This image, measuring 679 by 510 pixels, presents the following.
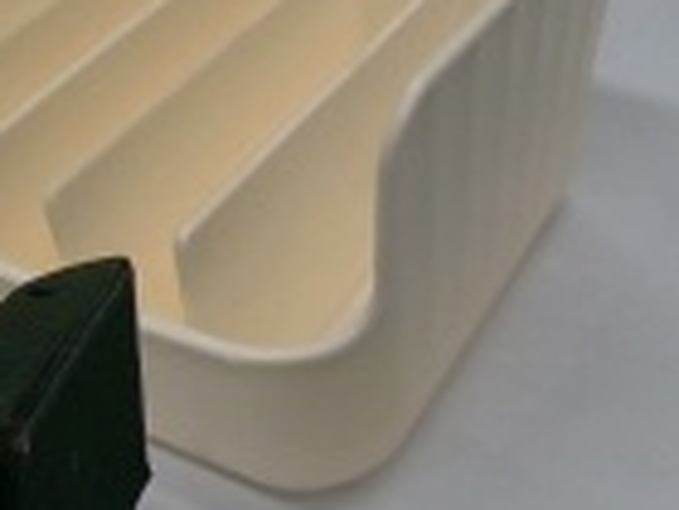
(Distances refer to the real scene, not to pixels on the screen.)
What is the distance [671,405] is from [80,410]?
0.565ft

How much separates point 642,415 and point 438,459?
1.79 inches

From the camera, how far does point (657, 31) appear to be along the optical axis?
1.110 feet

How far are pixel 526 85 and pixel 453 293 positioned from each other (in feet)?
0.142

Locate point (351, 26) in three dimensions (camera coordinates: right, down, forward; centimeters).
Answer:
(0.3, -5.9, 27.5)

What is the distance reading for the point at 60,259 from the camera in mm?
199

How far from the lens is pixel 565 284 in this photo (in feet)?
0.840

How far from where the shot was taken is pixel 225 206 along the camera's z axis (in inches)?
7.47

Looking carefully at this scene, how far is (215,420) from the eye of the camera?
197mm

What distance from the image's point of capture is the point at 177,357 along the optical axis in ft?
0.604

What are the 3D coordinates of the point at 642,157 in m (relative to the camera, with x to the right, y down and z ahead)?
(0.084, -0.027, 0.290)

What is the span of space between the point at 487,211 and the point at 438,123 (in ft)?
0.154

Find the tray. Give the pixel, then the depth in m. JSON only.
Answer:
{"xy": [143, 26], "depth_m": 0.244}

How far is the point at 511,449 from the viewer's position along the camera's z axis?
22.1 cm

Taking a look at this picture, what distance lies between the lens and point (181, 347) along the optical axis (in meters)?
0.181
